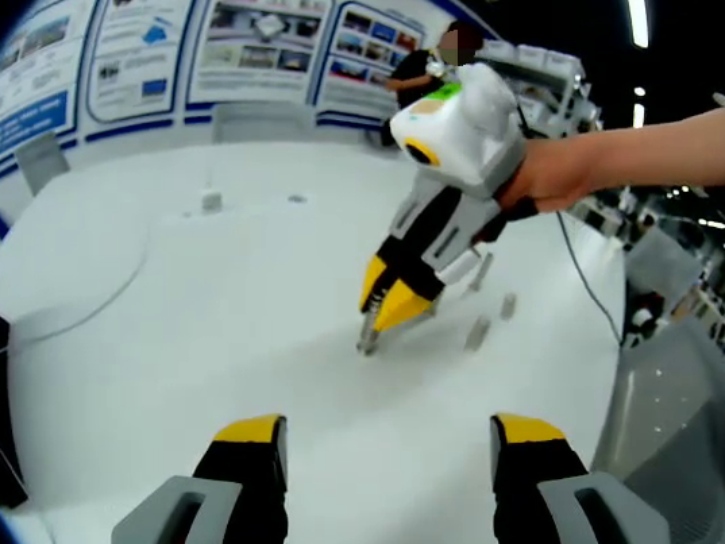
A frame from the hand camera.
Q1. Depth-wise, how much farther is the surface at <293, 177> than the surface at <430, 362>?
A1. Looks like 37.4 cm.

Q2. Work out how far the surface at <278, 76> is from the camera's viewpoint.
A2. I'd say 172.2 cm.

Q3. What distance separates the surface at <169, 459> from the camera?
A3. I'd estimate 13.2 cm.

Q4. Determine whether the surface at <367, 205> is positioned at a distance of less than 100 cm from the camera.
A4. Yes.

